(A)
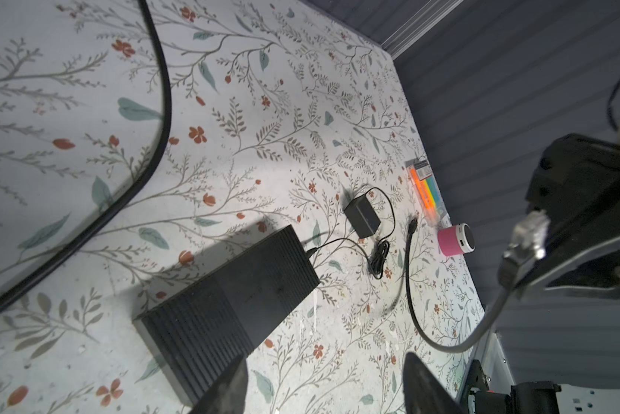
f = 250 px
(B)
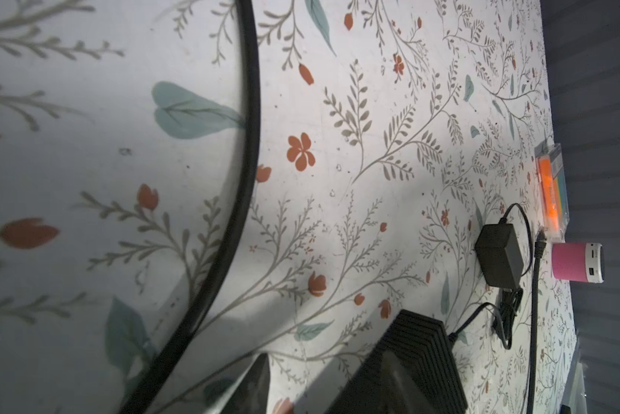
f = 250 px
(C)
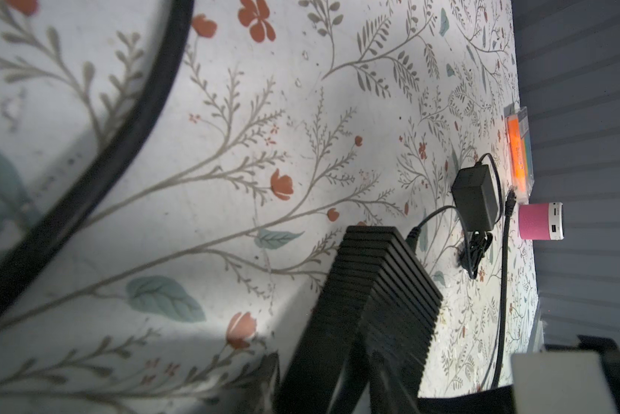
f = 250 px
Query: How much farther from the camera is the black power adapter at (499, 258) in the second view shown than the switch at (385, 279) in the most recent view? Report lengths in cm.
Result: 12.1 cm
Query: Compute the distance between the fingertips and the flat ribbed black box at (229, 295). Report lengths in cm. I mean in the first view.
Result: 12.3 cm
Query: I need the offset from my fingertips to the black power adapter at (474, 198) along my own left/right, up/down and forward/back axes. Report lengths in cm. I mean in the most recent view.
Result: Right by 13.7 cm, up by 0.6 cm and forward by 14.9 cm
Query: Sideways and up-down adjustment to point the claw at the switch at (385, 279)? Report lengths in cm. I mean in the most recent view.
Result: Right by 2.8 cm and up by 1.9 cm
